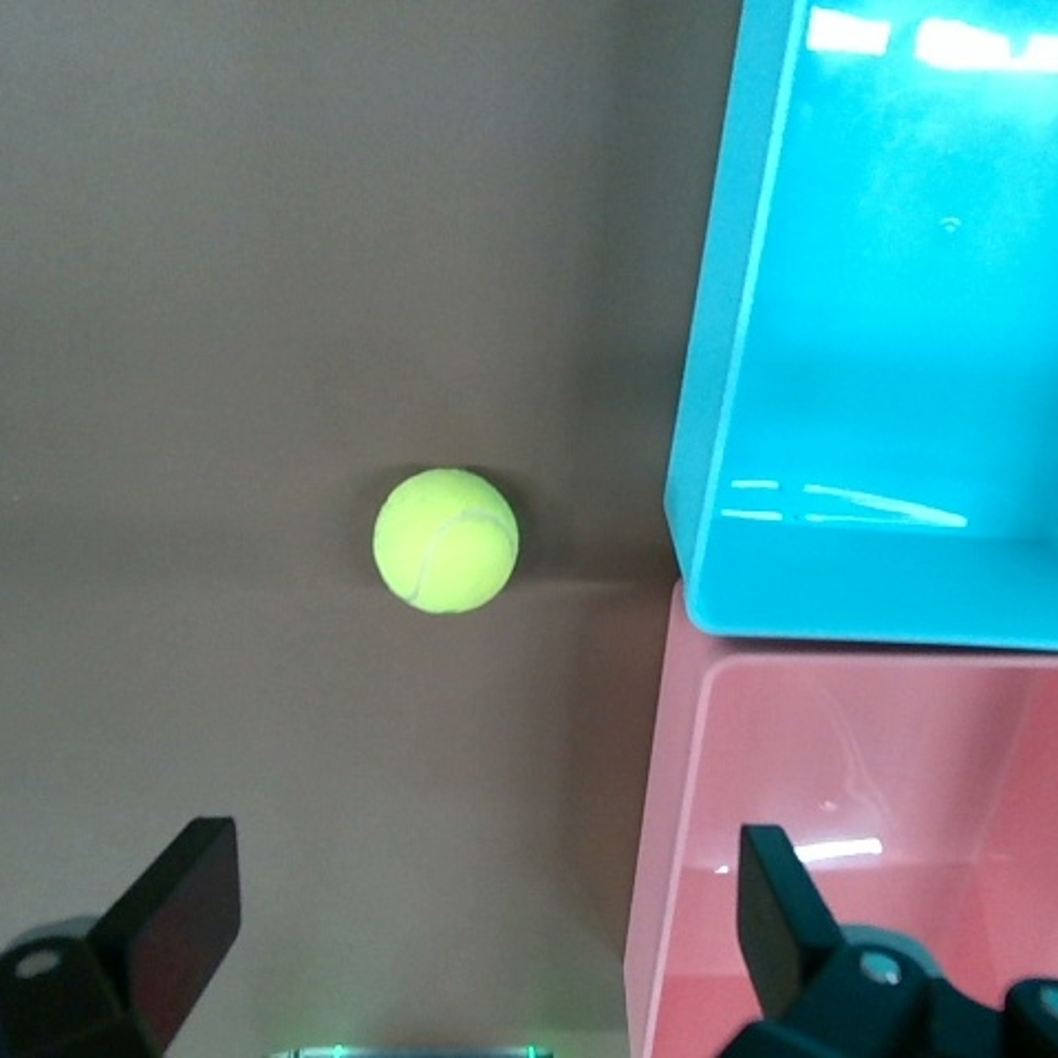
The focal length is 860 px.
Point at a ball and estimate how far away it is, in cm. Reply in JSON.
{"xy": [446, 527], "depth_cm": 36.8}
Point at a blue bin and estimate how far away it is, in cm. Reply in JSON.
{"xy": [966, 428], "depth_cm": 42.7}
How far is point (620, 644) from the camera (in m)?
0.460
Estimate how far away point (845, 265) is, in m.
0.392
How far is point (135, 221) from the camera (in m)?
0.359
